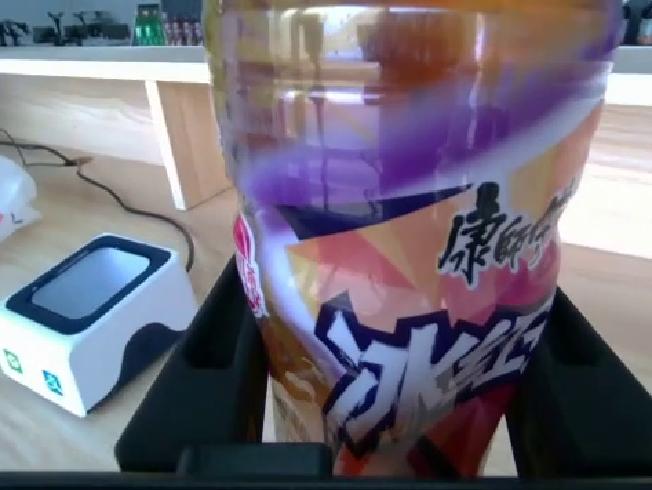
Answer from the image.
| camera range to the bottle | 6.4cm |
| the scanner width across | 14.2cm |
